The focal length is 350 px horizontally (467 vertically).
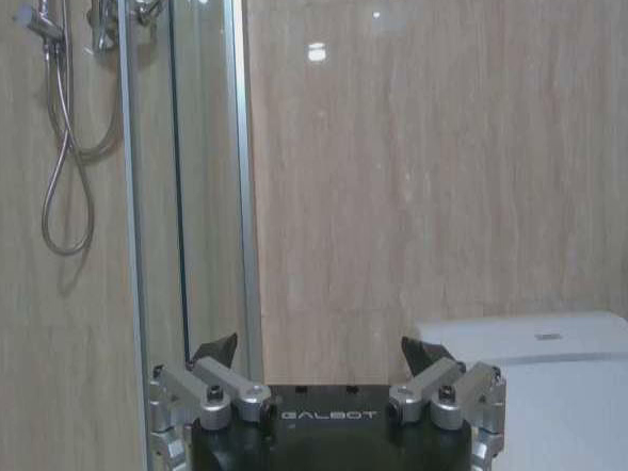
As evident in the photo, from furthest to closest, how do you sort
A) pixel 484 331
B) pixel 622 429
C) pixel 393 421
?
pixel 484 331
pixel 622 429
pixel 393 421

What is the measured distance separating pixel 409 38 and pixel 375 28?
0.090 meters

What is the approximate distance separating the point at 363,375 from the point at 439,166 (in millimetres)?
437

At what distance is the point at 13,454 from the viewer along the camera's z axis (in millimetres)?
920

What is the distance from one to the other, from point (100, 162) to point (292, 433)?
1.040 m

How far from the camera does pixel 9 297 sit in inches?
37.19

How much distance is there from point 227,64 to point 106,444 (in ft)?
2.696

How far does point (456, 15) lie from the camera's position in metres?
0.899

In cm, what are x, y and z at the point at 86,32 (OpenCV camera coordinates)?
(-64.2, -42.9, 96.4)

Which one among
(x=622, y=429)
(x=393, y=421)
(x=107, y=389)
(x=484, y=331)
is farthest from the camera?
(x=107, y=389)

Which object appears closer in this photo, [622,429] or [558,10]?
[622,429]

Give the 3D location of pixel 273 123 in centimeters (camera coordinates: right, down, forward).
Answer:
(-10.9, -22.1, 91.2)

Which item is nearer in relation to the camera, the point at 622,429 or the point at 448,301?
the point at 622,429

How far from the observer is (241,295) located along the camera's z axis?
0.868 metres

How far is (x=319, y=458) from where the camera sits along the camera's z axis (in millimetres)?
106

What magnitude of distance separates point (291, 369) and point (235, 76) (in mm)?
573

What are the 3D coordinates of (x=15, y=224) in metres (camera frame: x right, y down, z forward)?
(-0.837, -0.023, 0.952)

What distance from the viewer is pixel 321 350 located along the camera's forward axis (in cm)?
87.5

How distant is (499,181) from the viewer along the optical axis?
879mm

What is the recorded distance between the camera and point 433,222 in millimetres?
882

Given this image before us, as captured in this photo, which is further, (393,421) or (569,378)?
(569,378)

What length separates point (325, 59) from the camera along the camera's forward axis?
2.997 feet

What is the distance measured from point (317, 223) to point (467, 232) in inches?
14.81
